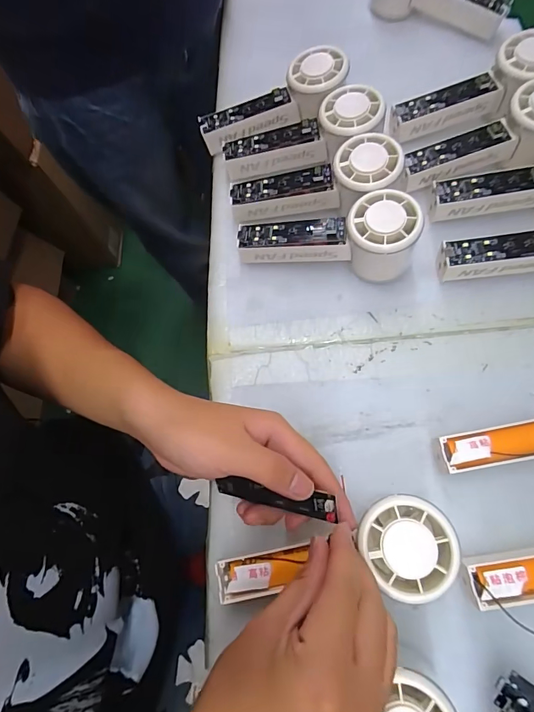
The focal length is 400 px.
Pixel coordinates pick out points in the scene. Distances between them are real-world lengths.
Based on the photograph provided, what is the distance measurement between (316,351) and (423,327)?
0.311 ft

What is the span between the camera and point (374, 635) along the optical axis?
7.74 inches

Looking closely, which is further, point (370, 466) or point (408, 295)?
point (408, 295)

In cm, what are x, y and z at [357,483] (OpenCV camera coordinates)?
(7.1, 9.9, 31.1)

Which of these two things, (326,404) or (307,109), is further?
(307,109)

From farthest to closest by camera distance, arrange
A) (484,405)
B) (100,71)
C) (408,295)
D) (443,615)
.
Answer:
1. (100,71)
2. (408,295)
3. (484,405)
4. (443,615)

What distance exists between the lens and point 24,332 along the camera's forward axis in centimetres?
32.7

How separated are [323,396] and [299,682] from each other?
0.635 ft

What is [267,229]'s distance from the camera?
0.343m

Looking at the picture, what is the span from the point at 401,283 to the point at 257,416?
0.184 m

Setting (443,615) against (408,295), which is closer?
(443,615)

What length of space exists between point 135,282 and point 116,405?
3.523 ft

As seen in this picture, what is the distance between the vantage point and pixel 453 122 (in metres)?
0.390

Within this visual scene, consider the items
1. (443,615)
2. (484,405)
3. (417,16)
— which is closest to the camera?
(443,615)

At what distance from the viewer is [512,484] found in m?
0.303

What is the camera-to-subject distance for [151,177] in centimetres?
55.5

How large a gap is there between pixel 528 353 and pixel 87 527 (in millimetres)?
385

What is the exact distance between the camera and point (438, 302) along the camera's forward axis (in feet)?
1.138

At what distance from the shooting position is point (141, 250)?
4.000 ft

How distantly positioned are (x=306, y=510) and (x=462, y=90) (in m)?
0.408

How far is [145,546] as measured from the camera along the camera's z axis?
449mm

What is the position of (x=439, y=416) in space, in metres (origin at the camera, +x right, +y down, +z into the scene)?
(0.138, 0.047, 0.319)

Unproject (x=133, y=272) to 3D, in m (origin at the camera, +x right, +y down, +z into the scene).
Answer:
(-0.426, -0.269, 1.254)
